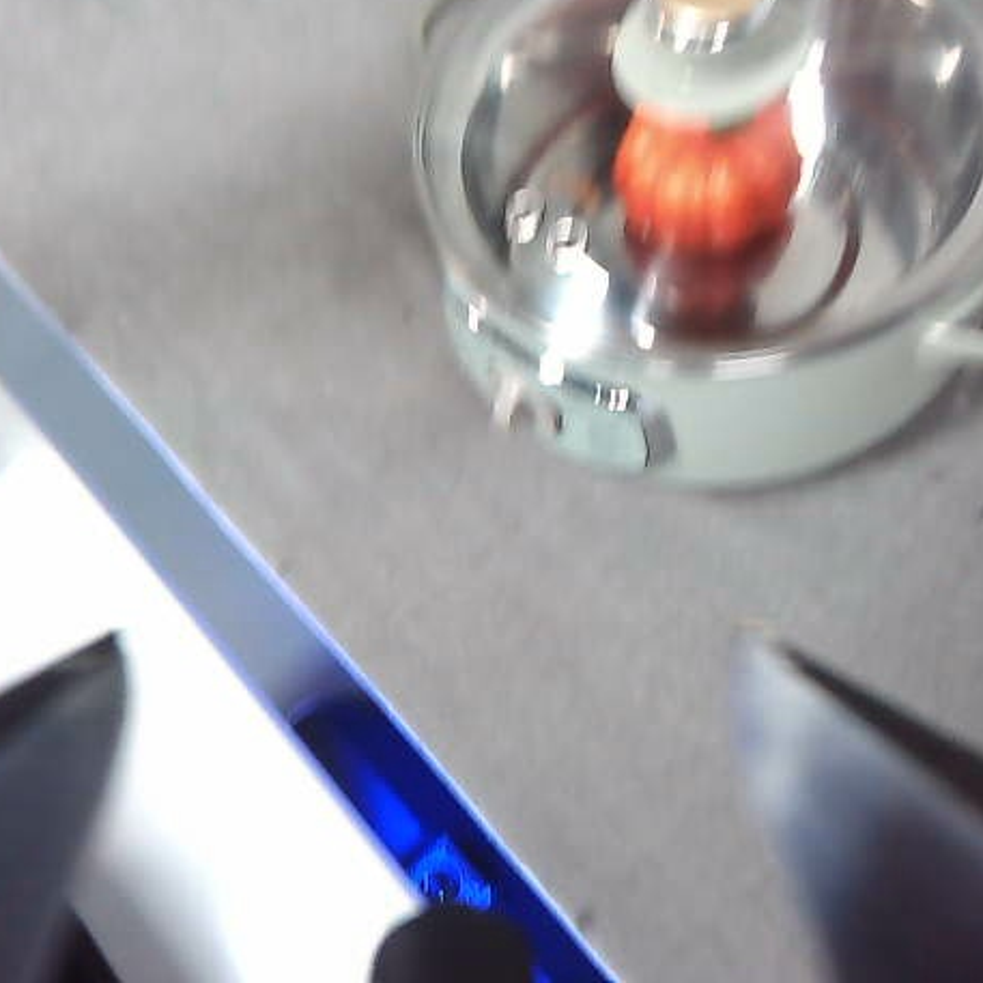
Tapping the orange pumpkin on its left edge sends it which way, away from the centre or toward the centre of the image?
away from the centre
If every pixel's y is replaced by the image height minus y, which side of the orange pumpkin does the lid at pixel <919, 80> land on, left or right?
right
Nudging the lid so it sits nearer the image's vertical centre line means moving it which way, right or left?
left
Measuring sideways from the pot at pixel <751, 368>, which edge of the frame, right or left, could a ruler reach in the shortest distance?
right
